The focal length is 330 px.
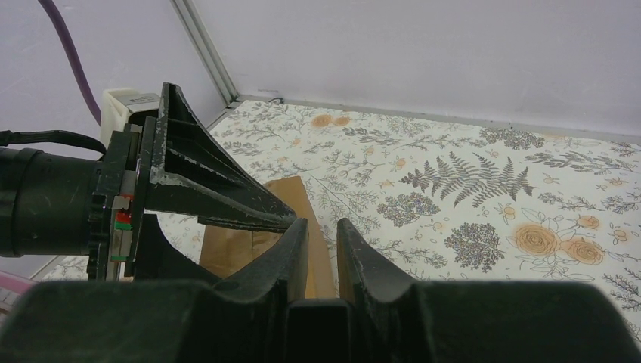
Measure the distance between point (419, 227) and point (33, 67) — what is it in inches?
24.77

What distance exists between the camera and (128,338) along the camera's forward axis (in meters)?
0.030

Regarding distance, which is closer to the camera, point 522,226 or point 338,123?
point 522,226

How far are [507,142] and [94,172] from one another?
467 millimetres

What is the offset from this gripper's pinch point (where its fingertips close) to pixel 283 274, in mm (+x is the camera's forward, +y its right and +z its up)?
(-66, -9, -5)

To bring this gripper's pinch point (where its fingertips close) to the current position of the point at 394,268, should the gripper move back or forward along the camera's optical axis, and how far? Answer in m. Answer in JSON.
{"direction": "back", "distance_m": 0.061}

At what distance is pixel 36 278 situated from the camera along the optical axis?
1.637 feet

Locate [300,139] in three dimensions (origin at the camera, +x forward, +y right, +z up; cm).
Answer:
(58.0, -4.1, 8.1)

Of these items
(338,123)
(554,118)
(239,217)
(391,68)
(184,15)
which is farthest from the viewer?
(184,15)

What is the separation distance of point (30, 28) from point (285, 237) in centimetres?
63.4

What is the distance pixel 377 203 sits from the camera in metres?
0.429

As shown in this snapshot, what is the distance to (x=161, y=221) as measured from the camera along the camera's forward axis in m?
0.516

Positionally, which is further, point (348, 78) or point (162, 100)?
point (348, 78)

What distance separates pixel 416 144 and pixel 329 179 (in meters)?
0.143

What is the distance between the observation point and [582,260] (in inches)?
12.26

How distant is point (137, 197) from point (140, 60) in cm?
61.9

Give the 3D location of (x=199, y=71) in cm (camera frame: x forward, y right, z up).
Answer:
(74.5, -28.3, 26.0)

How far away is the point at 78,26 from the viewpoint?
54.4 centimetres

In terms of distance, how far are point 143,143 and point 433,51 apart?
44.8 centimetres

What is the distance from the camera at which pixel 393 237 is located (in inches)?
15.14

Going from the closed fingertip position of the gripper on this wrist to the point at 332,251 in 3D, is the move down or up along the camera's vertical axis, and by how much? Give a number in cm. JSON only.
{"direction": "down", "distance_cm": 6.1}

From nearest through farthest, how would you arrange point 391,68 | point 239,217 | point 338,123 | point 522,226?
1. point 239,217
2. point 522,226
3. point 391,68
4. point 338,123

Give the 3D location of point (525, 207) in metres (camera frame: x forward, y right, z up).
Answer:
(0.368, 0.229, -0.025)

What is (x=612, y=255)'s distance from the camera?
30.7cm

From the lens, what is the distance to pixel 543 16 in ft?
1.247

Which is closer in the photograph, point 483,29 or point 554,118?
point 483,29

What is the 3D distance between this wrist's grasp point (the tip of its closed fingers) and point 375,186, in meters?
0.310
